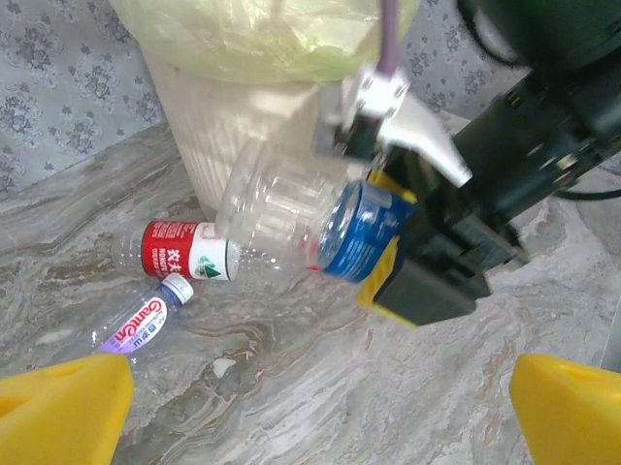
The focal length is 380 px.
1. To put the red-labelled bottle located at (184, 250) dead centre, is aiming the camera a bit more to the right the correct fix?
no
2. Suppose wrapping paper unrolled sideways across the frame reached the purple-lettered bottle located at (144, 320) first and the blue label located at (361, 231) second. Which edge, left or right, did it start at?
left
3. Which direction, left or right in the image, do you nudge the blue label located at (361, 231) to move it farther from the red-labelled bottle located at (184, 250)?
right
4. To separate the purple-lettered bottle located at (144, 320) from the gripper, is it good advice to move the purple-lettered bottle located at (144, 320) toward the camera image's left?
yes
